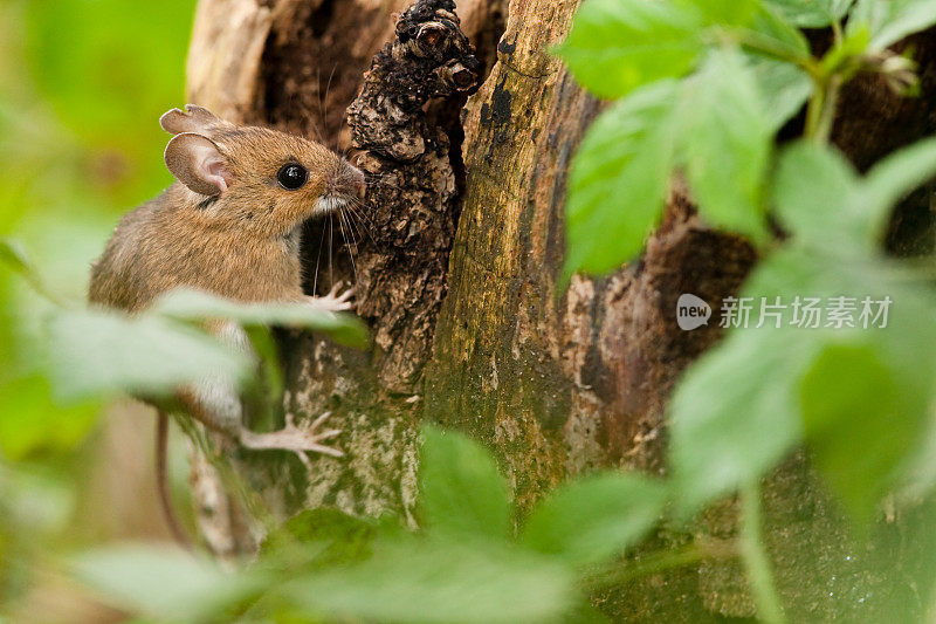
Between the mouse near x=228, y=252 and the surface at x=695, y=315, the more distant from the lens is the mouse near x=228, y=252.
The estimated depth of the surface at x=909, y=247 from the camera is 17.3 cm.
Relative to the camera, the surface at x=38, y=176 sits at a depth of 33.0 cm.
Along the camera's viewing axis, the surface at x=425, y=324 is 20.9 cm out.
The distance from the mouse near x=228, y=252 to the surface at x=38, y=176 is 10.3 cm.
The vector from the surface at x=909, y=247 to the surface at x=425, y=324 has a length of 7.5 cm.
